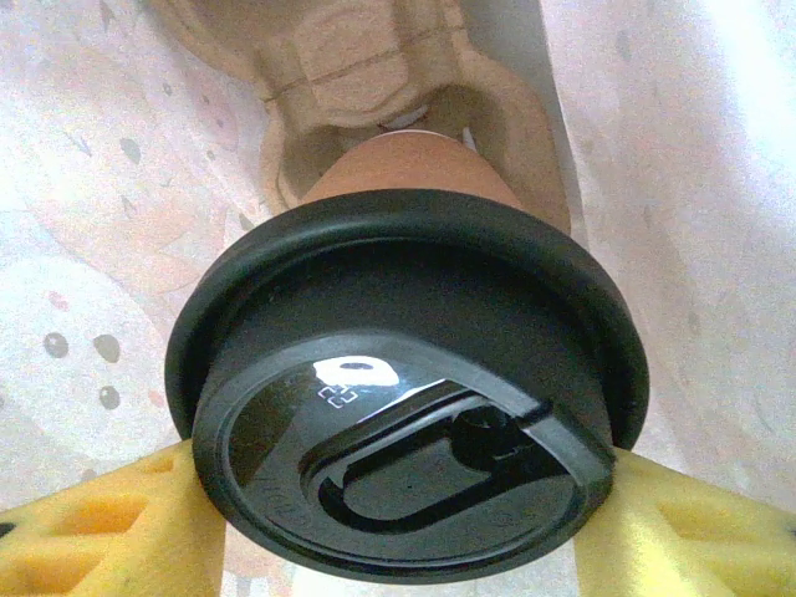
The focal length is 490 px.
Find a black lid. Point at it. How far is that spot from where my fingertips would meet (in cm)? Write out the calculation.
Where the fingertips would meet: at (402, 473), depth ≈ 9.4 cm
Black lid: at (411, 367), depth ≈ 7.0 cm
Ahead = object depth - fingertip depth = 7.0 - 9.4 = -2.4 cm
Right of the fingertips ≈ 0.1 cm
Down from the fingertips ≈ -2.4 cm
Total distance = √(ahead² + right² + down²) = √((-2.4)² + 0.1² + (-2.4)²) = 3.4 cm
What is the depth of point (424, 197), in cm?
7.6
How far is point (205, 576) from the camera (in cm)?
8.4
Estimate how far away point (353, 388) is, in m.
0.073
